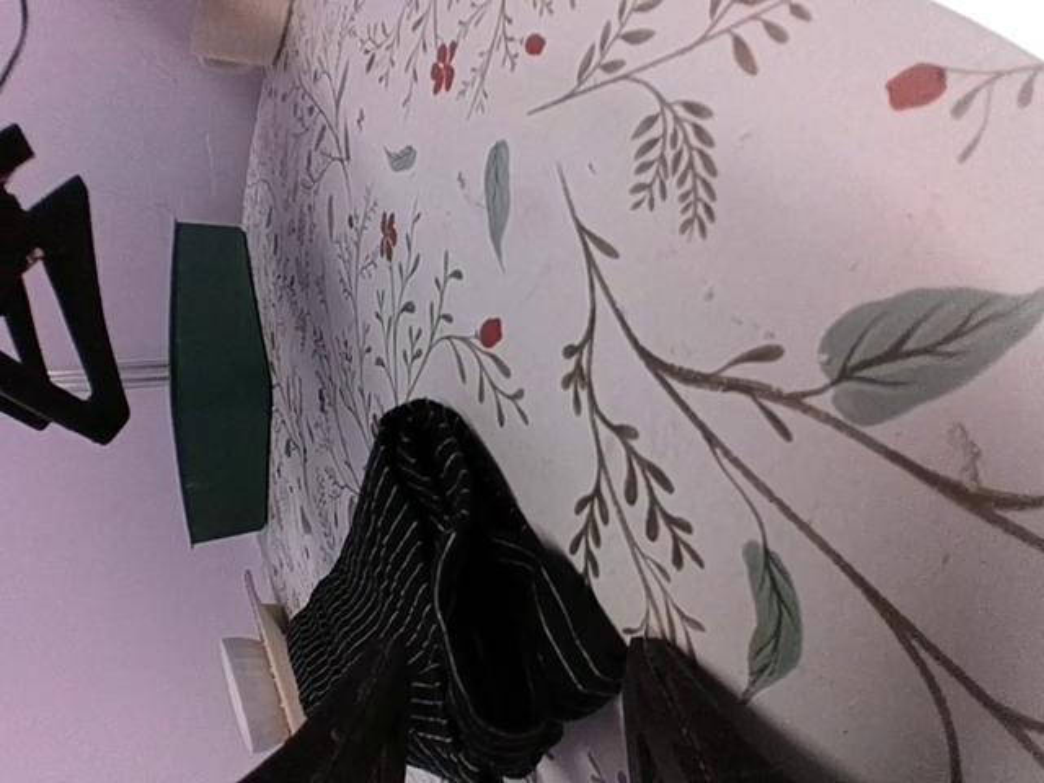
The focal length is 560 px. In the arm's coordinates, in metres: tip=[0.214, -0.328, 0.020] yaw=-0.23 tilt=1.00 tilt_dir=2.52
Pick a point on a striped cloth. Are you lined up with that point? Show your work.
Striped cloth: at (475, 606)
Where the gripper would land if it went straight down: (570, 643)
Offset right in the picture ≈ -0.017 m
Offset up in the picture ≈ 0.004 m
Picture right, in the arm's axes = (cos(yaw), sin(yaw)) = (cos(-0.23), sin(-0.23)) = (0.974, -0.228)
Picture up, in the arm's axes = (-sin(yaw), cos(yaw)) = (0.228, 0.974)
Move = offset right × picture right + offset up × picture up = -0.017 × (0.974, -0.228) + 0.004 × (0.228, 0.974) = (-0.016, 0.008) m
Target = tip + move = (0.214, -0.328) + (-0.016, 0.008) = (0.198, -0.320) m
Distance to move = √((-0.016)² + 0.008²) = 0.018 m
Lined up (within 0.02 m)? 0.018 < 0.02, so yes
